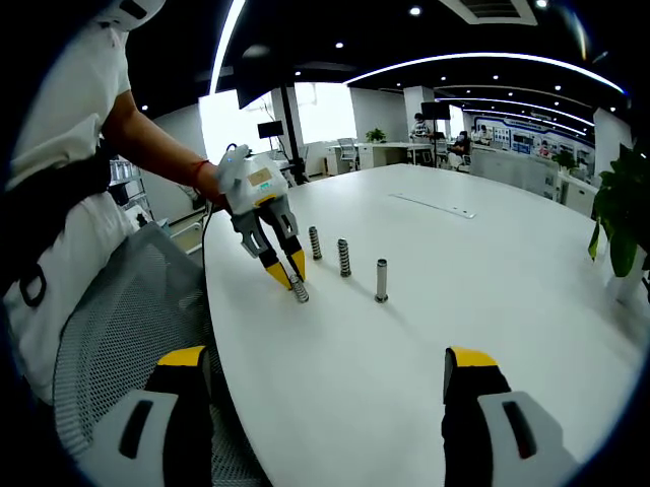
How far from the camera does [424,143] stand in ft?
11.722

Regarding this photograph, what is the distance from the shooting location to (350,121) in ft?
16.084

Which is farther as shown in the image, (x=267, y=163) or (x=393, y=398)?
(x=267, y=163)

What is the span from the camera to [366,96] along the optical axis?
4752 mm

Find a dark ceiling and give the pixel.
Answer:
(335, 42)

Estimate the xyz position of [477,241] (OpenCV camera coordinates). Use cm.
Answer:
(29.5, -1.9, 35.0)

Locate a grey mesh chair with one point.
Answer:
[123, 305]

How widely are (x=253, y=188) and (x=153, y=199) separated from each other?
475.4 centimetres

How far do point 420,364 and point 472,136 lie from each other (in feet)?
23.619

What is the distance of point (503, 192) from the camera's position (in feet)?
2.040

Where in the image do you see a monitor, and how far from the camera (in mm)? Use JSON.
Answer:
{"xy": [271, 128], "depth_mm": 3838}

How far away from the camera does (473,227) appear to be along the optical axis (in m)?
0.403

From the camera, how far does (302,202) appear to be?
2.332 feet

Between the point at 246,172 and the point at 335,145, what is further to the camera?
the point at 335,145

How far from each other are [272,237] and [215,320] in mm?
258

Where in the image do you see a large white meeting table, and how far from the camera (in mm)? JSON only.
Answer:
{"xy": [427, 255], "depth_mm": 341}

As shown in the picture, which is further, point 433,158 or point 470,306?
point 433,158

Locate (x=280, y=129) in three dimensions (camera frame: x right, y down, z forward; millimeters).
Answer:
(-1012, -2591, 3929)

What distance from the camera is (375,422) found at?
0.445 ft

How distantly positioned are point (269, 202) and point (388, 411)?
281mm

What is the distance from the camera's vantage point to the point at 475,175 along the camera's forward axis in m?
0.900
